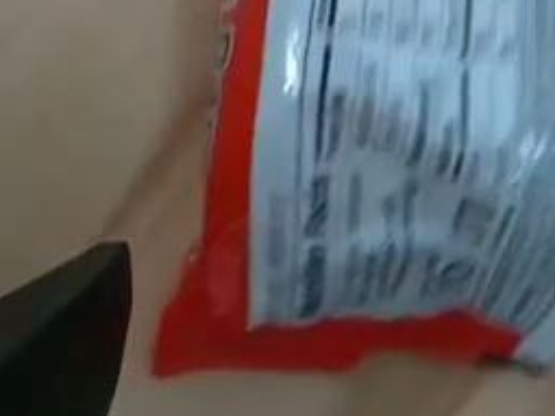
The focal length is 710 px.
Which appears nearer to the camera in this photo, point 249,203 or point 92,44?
point 249,203

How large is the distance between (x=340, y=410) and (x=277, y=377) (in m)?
0.015

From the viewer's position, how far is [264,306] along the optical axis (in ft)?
0.353

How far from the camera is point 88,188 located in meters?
0.125

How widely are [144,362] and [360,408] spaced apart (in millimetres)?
44

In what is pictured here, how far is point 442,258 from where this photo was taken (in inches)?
4.33

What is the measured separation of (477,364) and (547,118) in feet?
0.211

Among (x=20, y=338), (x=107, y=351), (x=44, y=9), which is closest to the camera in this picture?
(x=20, y=338)

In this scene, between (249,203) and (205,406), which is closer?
(249,203)

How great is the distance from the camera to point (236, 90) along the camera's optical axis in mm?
99

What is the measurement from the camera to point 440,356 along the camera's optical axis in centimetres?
14.7

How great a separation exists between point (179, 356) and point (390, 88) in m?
0.063

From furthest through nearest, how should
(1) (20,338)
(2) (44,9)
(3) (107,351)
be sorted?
(2) (44,9), (3) (107,351), (1) (20,338)

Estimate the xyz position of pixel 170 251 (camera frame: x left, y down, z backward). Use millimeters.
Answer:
(19, 8, -130)

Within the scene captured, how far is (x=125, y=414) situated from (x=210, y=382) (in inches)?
0.64

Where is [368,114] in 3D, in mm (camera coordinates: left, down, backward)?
(-13, -14, -103)

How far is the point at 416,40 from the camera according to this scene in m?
0.104

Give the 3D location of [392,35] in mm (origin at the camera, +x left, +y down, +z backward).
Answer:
(-17, -26, -103)

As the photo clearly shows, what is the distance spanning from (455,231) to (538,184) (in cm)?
1.5

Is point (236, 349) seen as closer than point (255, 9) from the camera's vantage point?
No

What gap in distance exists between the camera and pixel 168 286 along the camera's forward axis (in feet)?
0.429

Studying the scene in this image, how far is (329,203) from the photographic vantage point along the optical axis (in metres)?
0.102

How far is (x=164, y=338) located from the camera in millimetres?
130
